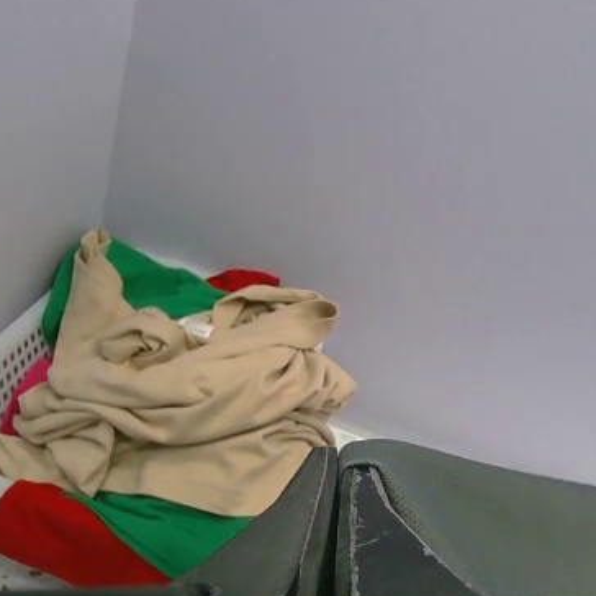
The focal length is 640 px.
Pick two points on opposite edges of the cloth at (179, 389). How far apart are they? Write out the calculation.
Real span ~ 25.1 cm
Edge pixels: (55, 354), (332, 434)
Span in the image = sqrt((332 - 55)**2 + (434 - 354)**2) = 288 px
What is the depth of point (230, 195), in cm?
66.8
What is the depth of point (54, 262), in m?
0.62
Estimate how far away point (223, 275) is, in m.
0.70
